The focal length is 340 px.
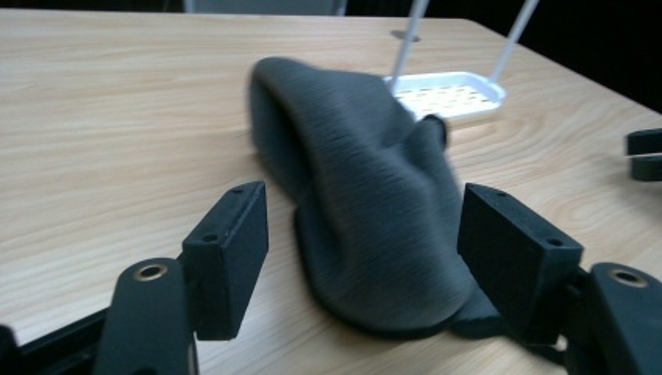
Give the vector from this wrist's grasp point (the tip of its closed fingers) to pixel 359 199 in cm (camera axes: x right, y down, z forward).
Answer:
(0.2, -0.3, 3.0)

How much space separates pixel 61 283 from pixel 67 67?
233mm

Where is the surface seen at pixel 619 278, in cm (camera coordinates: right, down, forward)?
(5.4, 1.7, 6.3)

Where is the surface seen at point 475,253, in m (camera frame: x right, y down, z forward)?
(0.039, 0.018, 0.092)

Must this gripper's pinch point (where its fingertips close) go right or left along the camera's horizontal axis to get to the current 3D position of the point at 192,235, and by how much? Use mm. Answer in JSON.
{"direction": "left", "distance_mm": 39}

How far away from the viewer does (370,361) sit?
0.170 metres

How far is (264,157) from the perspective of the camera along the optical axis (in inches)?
9.46

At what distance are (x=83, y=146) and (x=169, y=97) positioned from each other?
0.283 feet

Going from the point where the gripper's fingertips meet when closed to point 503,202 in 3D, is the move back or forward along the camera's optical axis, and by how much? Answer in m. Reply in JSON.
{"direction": "back", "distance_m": 0.027}

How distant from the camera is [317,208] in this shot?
19.0 centimetres

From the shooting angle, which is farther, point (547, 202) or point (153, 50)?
point (153, 50)

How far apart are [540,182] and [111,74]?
16.09 inches

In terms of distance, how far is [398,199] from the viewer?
139 millimetres

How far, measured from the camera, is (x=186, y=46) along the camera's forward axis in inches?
15.01

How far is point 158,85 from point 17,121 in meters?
0.106

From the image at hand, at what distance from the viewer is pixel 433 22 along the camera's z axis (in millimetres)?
640

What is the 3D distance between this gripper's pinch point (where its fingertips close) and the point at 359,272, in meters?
0.046

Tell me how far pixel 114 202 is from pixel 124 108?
108 mm

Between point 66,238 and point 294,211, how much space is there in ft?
0.426

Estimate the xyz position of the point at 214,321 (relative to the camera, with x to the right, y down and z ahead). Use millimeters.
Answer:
(-25, 29, 73)

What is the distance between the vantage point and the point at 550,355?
0.610ft

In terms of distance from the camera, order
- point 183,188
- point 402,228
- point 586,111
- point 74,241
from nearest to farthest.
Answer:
1. point 402,228
2. point 74,241
3. point 183,188
4. point 586,111

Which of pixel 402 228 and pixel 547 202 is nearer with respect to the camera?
pixel 402 228

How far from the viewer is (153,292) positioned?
6.0cm

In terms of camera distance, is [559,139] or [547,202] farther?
[559,139]

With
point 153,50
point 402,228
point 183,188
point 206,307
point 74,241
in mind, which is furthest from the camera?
point 153,50

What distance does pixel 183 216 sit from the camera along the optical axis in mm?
210
